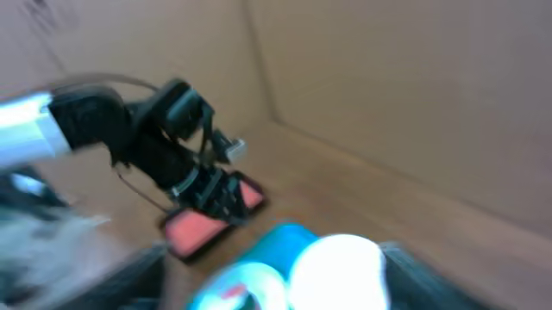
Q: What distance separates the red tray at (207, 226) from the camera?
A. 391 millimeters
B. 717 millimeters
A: B
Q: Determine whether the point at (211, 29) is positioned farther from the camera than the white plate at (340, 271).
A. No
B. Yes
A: B
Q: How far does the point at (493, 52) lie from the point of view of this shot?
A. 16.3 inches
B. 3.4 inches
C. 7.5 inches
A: A
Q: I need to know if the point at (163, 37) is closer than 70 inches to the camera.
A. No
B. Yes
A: B
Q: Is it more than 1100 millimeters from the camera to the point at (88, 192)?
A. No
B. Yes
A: A
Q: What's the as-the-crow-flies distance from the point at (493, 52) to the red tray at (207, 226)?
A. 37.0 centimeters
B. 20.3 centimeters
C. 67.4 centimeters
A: C
